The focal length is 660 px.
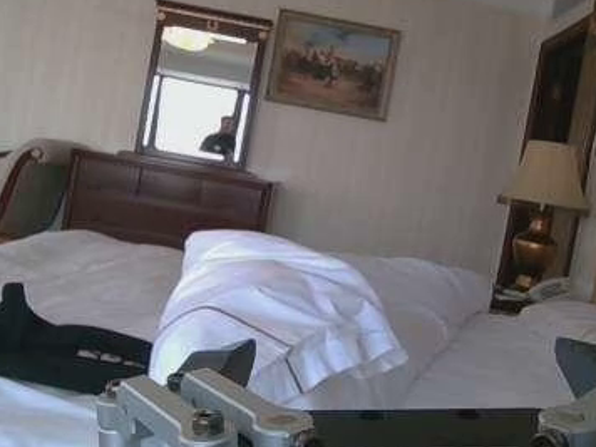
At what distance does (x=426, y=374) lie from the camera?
1.52 m

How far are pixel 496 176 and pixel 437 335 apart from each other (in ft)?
9.47

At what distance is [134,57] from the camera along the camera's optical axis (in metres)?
4.26

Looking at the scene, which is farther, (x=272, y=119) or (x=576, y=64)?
(x=272, y=119)

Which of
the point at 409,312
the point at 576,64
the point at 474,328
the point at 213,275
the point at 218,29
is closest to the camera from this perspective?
the point at 213,275

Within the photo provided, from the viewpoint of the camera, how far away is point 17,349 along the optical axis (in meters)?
1.07

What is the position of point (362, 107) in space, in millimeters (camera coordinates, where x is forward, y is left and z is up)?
(4238, -422, 748)

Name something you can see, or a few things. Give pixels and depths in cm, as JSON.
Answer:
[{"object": "clothes", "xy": [35, 345], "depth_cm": 111.8}]

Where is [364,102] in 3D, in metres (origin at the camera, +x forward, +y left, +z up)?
(4.235, -0.432, 0.781)

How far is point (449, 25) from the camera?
4.18m

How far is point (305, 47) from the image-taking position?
4221mm

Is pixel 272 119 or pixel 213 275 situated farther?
pixel 272 119

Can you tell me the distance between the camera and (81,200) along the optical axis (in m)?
3.89

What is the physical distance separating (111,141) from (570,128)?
2.81 metres

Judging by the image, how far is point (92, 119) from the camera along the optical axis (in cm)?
430.1

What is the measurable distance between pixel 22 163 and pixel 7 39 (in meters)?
1.12

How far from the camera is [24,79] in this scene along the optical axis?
169.15 inches

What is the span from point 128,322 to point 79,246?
85.3cm
